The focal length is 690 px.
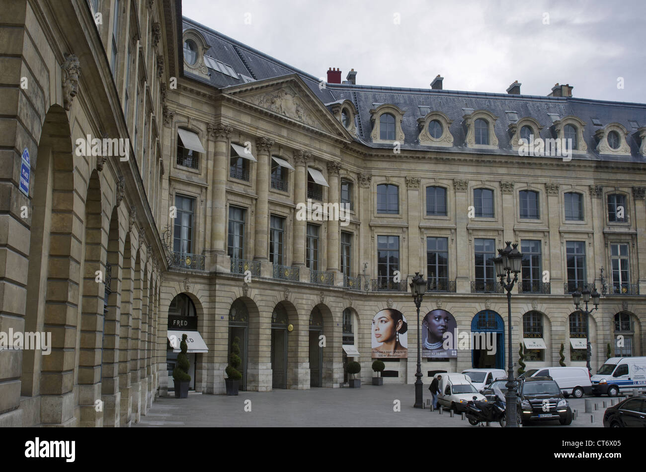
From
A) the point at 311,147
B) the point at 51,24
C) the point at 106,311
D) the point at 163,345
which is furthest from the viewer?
the point at 311,147

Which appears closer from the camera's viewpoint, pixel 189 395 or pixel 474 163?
pixel 189 395

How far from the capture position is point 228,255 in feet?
120

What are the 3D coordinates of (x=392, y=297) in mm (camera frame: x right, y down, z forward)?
(4620, 4107, 46094)

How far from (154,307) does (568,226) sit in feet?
105

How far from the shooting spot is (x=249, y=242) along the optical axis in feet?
123

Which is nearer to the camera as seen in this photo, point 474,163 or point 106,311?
point 106,311

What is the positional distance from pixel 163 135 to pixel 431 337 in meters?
22.7

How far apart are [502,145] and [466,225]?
7.08 m

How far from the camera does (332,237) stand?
1672 inches

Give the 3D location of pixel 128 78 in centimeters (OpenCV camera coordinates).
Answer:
(-456, -370, 1620)

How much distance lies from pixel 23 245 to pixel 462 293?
4162 centimetres

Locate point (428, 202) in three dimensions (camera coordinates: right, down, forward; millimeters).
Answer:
(7318, -2318, 48156)

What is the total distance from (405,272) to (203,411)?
2486cm

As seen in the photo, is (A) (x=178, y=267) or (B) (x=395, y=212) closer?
(A) (x=178, y=267)

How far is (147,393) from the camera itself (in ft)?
78.8

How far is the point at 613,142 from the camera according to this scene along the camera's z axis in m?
51.7

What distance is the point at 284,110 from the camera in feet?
131

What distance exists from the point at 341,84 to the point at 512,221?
1603cm

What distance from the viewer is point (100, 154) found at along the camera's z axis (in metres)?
11.5

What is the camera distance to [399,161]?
4759cm

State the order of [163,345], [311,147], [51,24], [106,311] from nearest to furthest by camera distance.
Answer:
[51,24] < [106,311] < [163,345] < [311,147]
